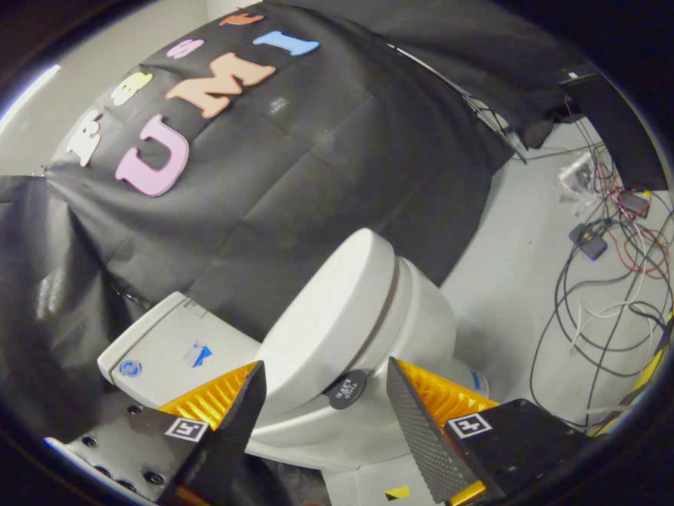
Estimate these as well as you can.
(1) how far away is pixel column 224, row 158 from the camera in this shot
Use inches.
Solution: 26.9 in
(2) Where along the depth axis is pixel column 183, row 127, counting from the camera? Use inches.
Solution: 24.8 in
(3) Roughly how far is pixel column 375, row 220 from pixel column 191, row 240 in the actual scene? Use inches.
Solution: 23.1 in
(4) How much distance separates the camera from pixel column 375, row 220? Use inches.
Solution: 29.8 in
